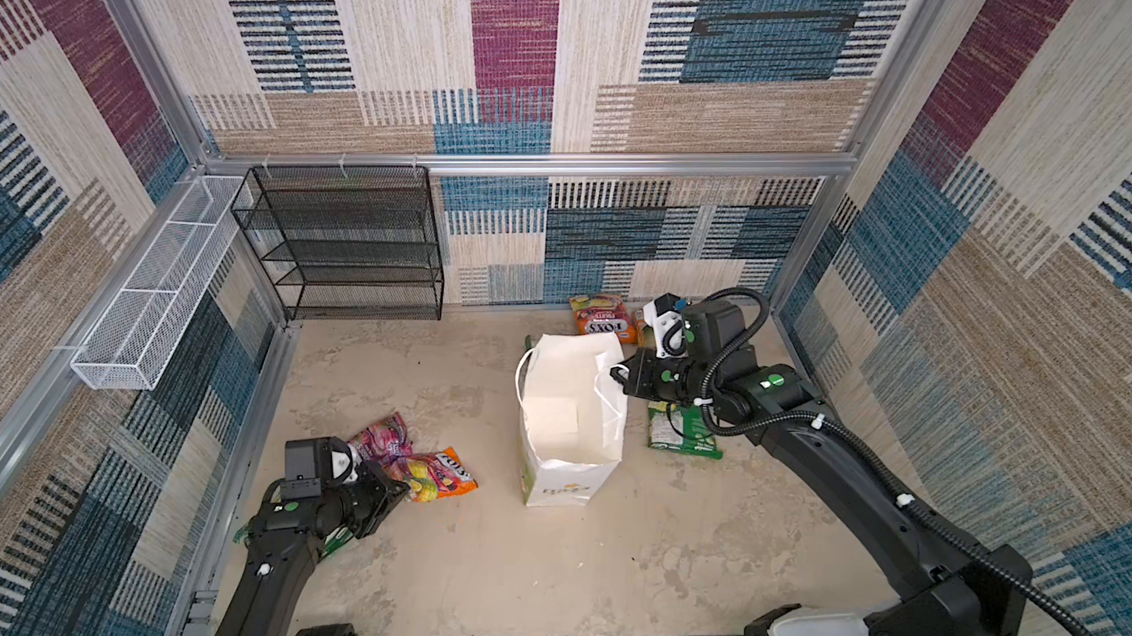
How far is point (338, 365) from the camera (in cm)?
113.9
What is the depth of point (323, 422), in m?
1.041
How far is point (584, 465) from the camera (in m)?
0.689
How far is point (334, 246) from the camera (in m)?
1.135
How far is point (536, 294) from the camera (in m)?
1.261
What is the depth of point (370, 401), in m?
1.071
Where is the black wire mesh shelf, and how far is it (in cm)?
(339, 244), 113.5 cm
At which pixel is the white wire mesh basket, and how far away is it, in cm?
(116, 352), 70.2 cm
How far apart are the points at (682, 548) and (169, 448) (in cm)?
87.7
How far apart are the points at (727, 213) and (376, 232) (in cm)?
75.8
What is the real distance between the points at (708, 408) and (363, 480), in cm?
48.5
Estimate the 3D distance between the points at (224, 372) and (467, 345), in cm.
49.8
